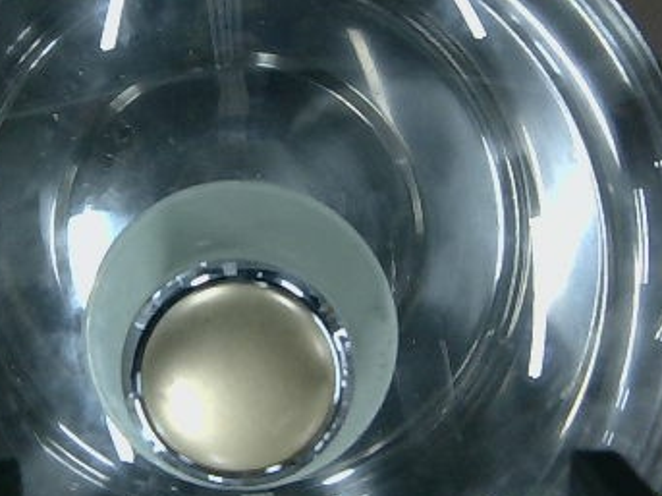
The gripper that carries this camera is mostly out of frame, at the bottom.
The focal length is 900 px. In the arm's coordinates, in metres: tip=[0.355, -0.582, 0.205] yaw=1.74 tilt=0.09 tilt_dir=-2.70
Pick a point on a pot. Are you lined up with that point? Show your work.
Pot: at (249, 190)
Going straight down, the gripper lands at: (286, 458)
Offset right in the picture: about -0.006 m
Offset up in the picture: about 0.050 m
Picture right, in the arm's axes = (cos(yaw), sin(yaw)) = (cos(1.74), sin(1.74)) = (-0.168, 0.986)
Picture up, in the arm's axes = (-sin(yaw), cos(yaw)) = (-0.986, -0.168)
Move = offset right * picture right + offset up * picture up = -0.006 * (-0.168, 0.986) + 0.050 * (-0.986, -0.168) = (-0.048, -0.014) m
Target = tip + move = (0.355, -0.582) + (-0.048, -0.014) = (0.307, -0.596) m
Length of the move = sqrt((-0.048)^2 + (-0.014)^2) = 0.050 m
Lined up (within 0.02 m)? 0.050 >= 0.02, so no
